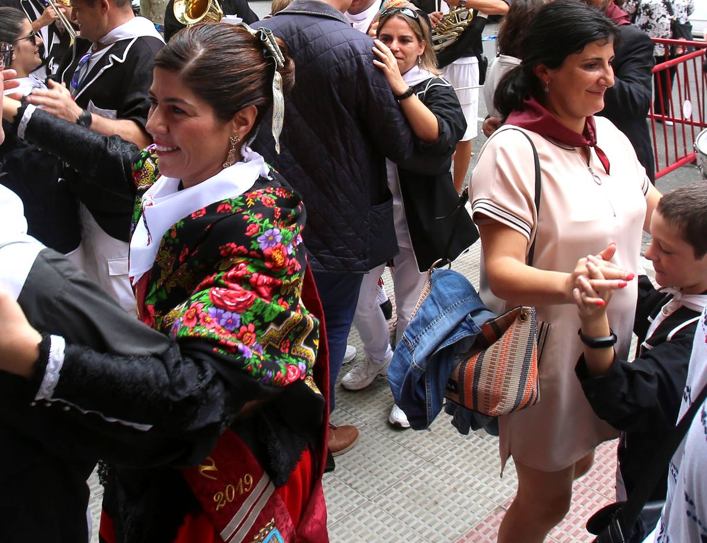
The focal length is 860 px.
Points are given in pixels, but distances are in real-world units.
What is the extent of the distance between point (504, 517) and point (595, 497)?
3.17 ft

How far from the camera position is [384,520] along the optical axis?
3.32 meters

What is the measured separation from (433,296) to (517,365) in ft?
1.05

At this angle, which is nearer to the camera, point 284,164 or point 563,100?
point 563,100

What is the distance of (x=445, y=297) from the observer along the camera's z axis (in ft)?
7.87

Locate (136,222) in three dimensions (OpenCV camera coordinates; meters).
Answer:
(-0.54, -0.12, 2.14)

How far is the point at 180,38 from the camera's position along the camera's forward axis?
2011mm

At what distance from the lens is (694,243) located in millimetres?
2282

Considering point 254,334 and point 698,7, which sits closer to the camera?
point 254,334

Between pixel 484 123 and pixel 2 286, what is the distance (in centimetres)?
258

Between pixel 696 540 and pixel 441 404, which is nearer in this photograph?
pixel 696 540

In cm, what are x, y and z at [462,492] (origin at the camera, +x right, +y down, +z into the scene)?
(43, 88, 347)

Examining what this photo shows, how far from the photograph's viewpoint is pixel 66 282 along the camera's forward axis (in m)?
1.36

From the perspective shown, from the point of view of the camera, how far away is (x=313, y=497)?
208 centimetres

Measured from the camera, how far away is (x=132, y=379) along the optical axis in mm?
1375

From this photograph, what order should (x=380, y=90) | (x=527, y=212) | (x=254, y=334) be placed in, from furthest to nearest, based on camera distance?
(x=380, y=90)
(x=527, y=212)
(x=254, y=334)

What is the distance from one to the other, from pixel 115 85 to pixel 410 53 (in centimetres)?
130

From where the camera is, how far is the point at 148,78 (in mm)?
3414

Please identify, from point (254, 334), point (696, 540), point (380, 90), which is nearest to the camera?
point (696, 540)

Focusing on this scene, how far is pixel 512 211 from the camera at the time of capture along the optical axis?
225cm

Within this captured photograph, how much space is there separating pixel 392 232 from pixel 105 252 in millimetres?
1221

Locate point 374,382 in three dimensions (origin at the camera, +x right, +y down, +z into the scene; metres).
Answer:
(0.10, 0.56, 4.35)

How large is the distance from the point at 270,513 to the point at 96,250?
6.86 ft
